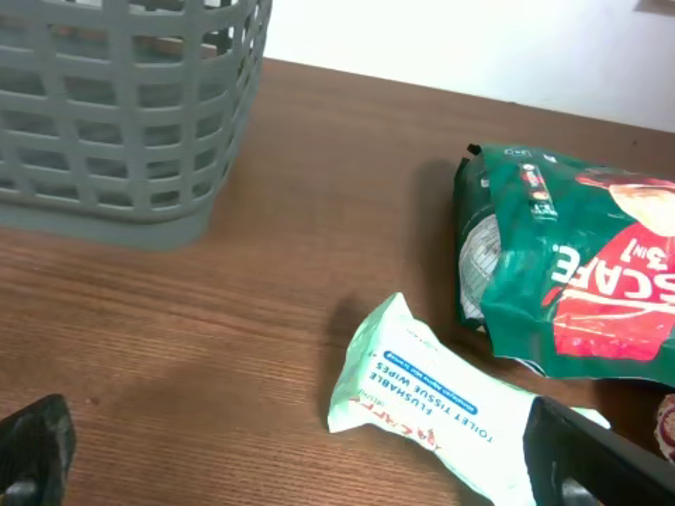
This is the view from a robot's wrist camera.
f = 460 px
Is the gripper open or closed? Open
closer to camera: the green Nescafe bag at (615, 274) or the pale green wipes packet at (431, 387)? The pale green wipes packet
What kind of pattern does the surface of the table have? Wood grain
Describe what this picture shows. A gripper's two dark fingers reach over a brown wooden table holding a grey plastic basket, a pale green packet of toilet wipes and a green Nescafe bag.
